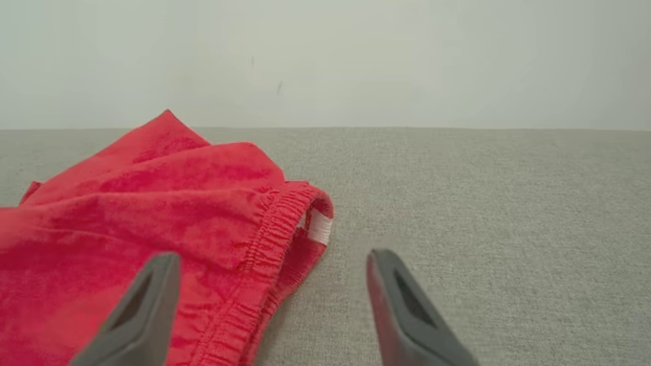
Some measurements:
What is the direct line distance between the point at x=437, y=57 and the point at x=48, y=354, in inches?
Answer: Just about 21.7 in.
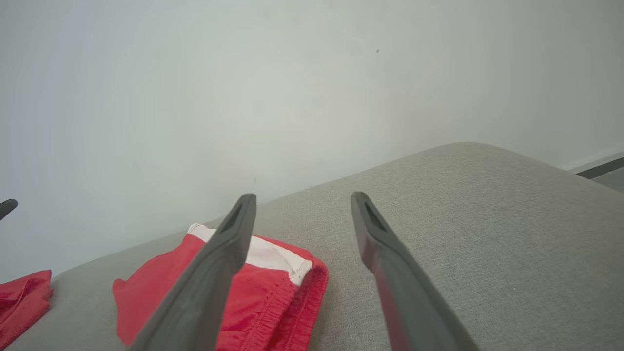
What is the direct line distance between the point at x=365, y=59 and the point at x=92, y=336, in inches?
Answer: Just about 26.6 in.
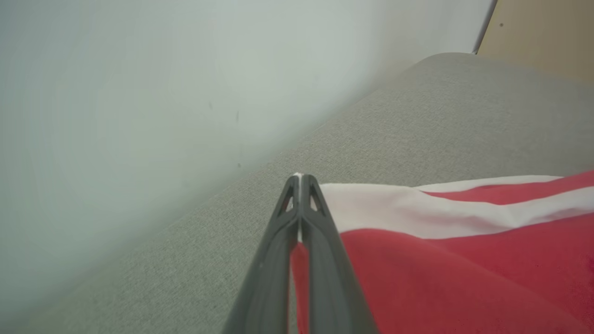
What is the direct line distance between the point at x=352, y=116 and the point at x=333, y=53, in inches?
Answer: Just about 7.1 in.
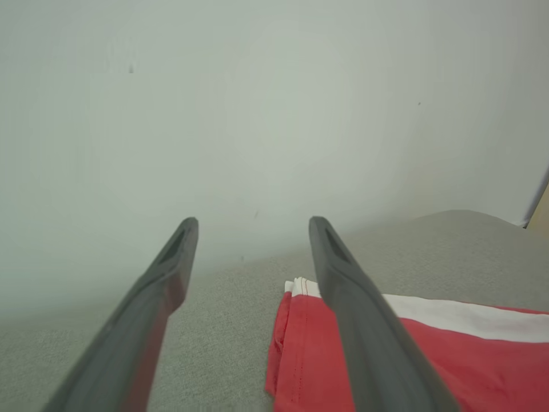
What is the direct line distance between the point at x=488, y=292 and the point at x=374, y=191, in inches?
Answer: Just about 13.3 in.
